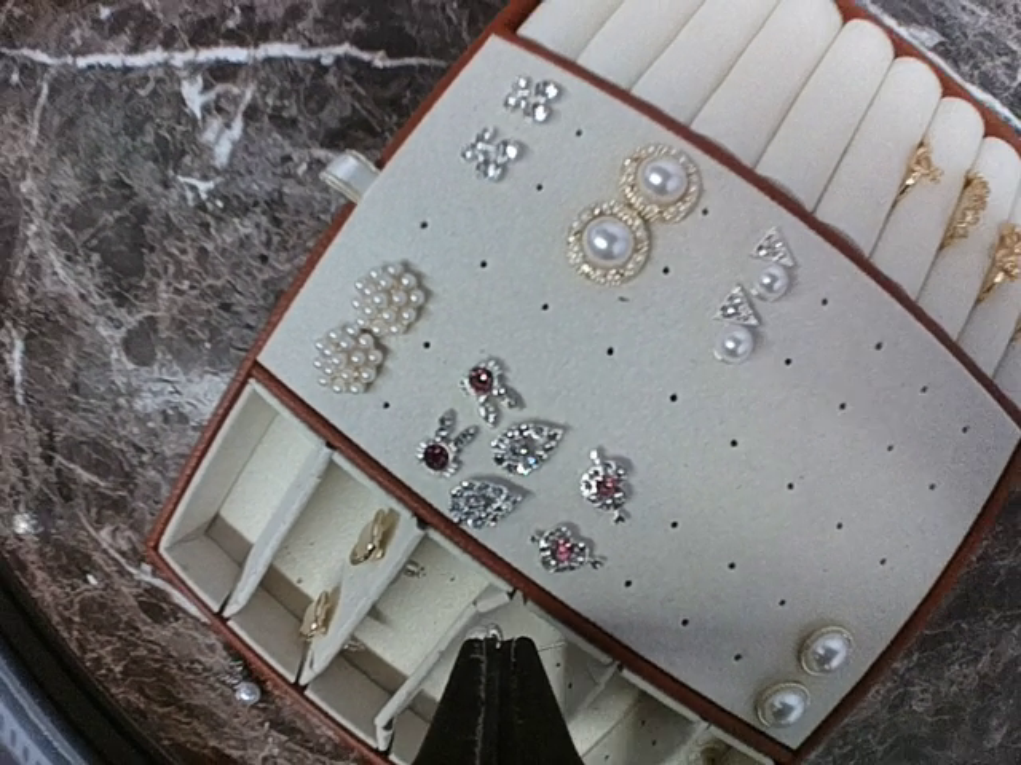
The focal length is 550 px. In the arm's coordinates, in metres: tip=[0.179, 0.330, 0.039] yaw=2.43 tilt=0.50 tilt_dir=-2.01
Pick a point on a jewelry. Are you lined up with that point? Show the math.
Jewelry: pixel (522, 447)
Going straight down, the gripper lands at: (507, 632)
Gap right in the image ≈ 0.004 m
Gap up in the image ≈ 0.041 m
Image right, in the arm's axes = (cos(yaw), sin(yaw)) = (cos(2.43), sin(2.43)) = (-0.757, 0.653)
Image up, in the arm's axes = (-sin(yaw), cos(yaw)) = (-0.653, -0.757)
Move = gap right × image right + gap up × image up = 0.004 × (-0.757, 0.653) + 0.041 × (-0.653, -0.757) = (-0.030, -0.028) m
Target = tip + move = (0.179, 0.330) + (-0.030, -0.028) = (0.149, 0.302) m
Distance to move = √((-0.030)² + (-0.028)²) = 0.041 m
Lined up (within 0.02 m)? 0.041 ≥ 0.02, so no
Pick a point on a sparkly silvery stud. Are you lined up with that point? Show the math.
Sparkly silvery stud: pixel (562, 550)
Going straight down, the gripper lands at: (507, 632)
Gap right in the image ≈ 0.012 m
Gap up in the image ≈ 0.022 m
Image right, in the arm's axes = (cos(yaw), sin(yaw)) = (cos(2.43), sin(2.43)) = (-0.757, 0.653)
Image up, in the arm's axes = (-sin(yaw), cos(yaw)) = (-0.653, -0.757)
Move = gap right × image right + gap up × image up = 0.012 × (-0.757, 0.653) + 0.022 × (-0.653, -0.757) = (-0.023, -0.009) m
Target = tip + move = (0.179, 0.330) + (-0.023, -0.009) = (0.156, 0.321) m
Distance to move = √((-0.023)² + (-0.009)²) = 0.025 m
Lined up (within 0.02 m)? 0.025 ≥ 0.02, so no
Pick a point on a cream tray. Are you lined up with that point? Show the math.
Cream tray: pixel (817, 482)
Going straight down, the gripper lands at: (507, 632)
Gap right in the image ≈ 0.061 m
Gap up in the image ≈ 0.033 m
Image right, in the arm's axes = (cos(yaw), sin(yaw)) = (cos(2.43), sin(2.43)) = (-0.757, 0.653)
Image up, in the arm's axes = (-sin(yaw), cos(yaw)) = (-0.653, -0.757)
Move = gap right × image right + gap up × image up = 0.061 × (-0.757, 0.653) + 0.033 × (-0.653, -0.757) = (-0.068, 0.015) m
Target = tip + move = (0.179, 0.330) + (-0.068, 0.015) = (0.111, 0.345) m
Distance to move = √((-0.068)² + 0.015²) = 0.070 m
Lined up (within 0.02 m)? 0.070 ≥ 0.02, so no
